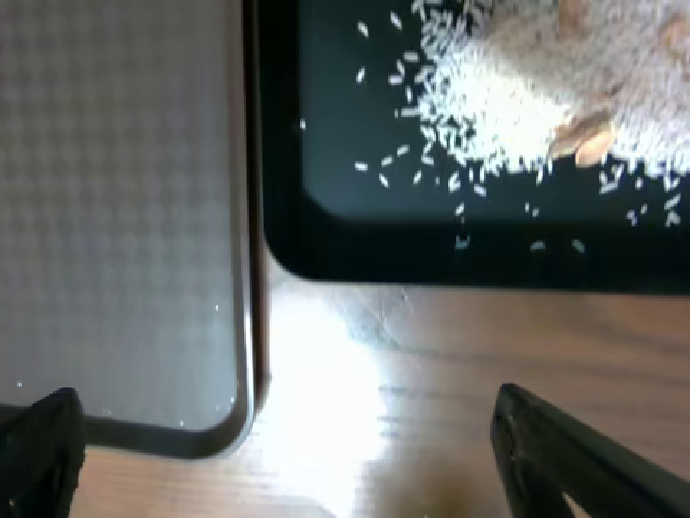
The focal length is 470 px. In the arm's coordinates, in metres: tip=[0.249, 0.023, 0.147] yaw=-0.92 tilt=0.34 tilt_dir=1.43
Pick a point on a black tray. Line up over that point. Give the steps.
Black tray: at (351, 230)
Where the gripper would land: (345, 286)
Offset right in the image ≈ -0.001 m
Offset up in the image ≈ 0.021 m
Image right, in the arm's axes = (cos(yaw), sin(yaw)) = (cos(-0.92), sin(-0.92)) = (0.606, -0.796)
Image up, in the arm's axes = (-sin(yaw), cos(yaw)) = (0.796, 0.606)
Move = offset right * image right + offset up * image up = -0.001 * (0.606, -0.796) + 0.021 * (0.796, 0.606) = (0.016, 0.014) m
Goal = tip + move = (0.249, 0.023) + (0.016, 0.014) = (0.265, 0.037) m
Length of the move = sqrt(0.016^2 + 0.014^2) = 0.021 m
Lined up before moving (within 0.02 m)? 0.021 >= 0.02, so no
